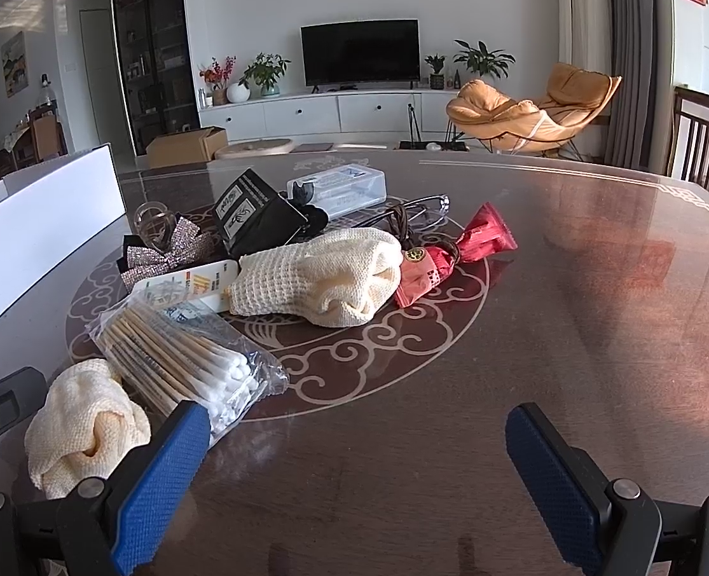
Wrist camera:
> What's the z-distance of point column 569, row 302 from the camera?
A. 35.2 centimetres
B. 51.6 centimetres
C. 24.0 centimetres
C
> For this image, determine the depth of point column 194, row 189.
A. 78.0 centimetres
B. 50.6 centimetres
B
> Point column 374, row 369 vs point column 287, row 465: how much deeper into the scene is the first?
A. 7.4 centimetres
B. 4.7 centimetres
B
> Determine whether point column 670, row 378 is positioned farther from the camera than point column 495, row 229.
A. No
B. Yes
A
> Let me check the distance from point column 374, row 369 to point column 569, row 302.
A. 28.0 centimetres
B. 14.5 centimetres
B
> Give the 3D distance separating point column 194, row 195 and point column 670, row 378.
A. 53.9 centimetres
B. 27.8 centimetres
A
